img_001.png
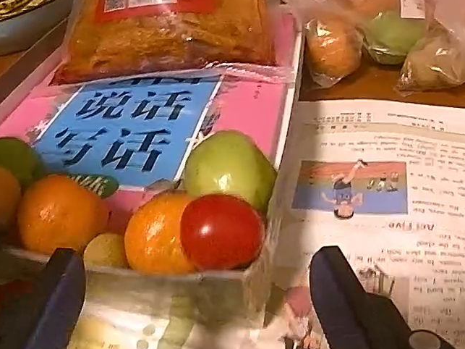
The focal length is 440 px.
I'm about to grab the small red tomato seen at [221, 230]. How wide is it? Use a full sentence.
Side to side, the width of the small red tomato seen at [221, 230] is about 0.028 metres.
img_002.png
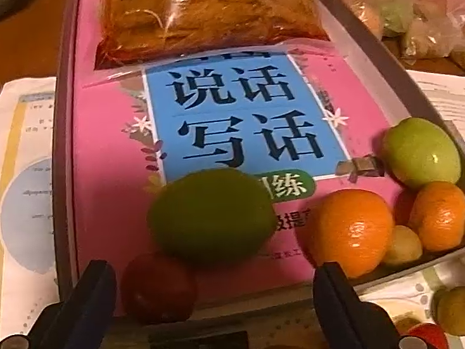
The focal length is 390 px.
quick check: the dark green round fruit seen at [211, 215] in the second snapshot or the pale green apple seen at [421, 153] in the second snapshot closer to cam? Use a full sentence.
For the dark green round fruit seen at [211, 215] in the second snapshot versus the pale green apple seen at [421, 153] in the second snapshot, closer to the camera is the dark green round fruit.
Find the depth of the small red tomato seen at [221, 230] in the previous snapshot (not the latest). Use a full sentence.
Looking through the camera, the small red tomato seen at [221, 230] in the previous snapshot (not the latest) is about 0.144 metres away.
